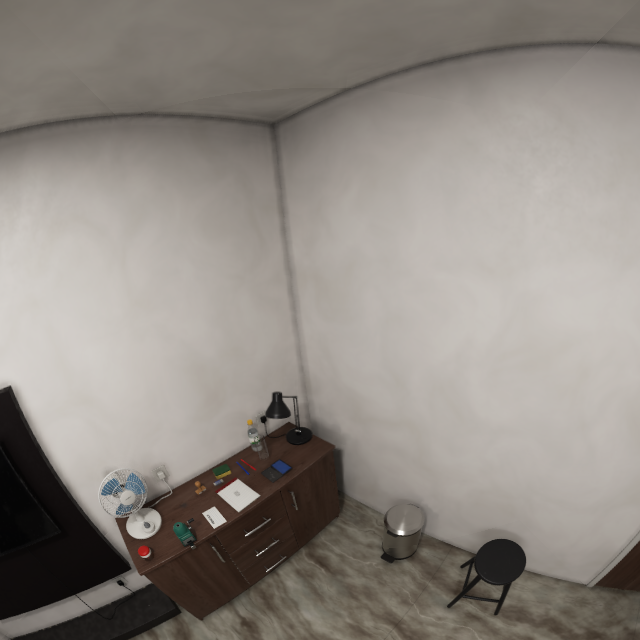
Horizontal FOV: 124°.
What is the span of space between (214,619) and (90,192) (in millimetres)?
2396

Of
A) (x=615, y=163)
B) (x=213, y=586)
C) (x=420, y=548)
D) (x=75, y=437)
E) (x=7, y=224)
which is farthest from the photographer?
(x=420, y=548)

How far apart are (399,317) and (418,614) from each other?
1.756 m

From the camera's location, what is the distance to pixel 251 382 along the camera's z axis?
1.678 m

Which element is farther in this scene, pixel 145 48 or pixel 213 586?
pixel 213 586

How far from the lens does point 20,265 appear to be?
726 millimetres

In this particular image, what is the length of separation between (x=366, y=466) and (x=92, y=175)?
2.263 meters

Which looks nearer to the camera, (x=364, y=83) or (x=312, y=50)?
(x=312, y=50)

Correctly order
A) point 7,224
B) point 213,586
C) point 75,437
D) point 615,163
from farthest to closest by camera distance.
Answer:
1. point 213,586
2. point 75,437
3. point 7,224
4. point 615,163

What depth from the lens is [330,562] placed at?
1505mm

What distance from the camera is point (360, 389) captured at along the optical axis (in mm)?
1662

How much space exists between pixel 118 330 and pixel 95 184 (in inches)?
25.72

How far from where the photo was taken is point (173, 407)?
1.328 meters

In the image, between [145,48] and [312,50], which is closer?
[145,48]

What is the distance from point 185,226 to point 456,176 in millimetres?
1214

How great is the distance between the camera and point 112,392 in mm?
1089

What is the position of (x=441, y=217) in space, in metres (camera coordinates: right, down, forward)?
(0.487, -0.411, 1.069)

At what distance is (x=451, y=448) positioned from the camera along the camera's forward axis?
4.343 ft

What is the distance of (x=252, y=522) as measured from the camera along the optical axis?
125.4 cm

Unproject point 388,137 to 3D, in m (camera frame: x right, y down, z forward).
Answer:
(0.299, -0.796, 1.097)

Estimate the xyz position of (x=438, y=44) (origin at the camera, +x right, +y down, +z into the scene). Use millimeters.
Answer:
(437, -1016, 689)

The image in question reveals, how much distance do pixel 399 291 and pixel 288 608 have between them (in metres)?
1.959

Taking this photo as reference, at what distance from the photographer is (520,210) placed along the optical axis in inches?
33.14
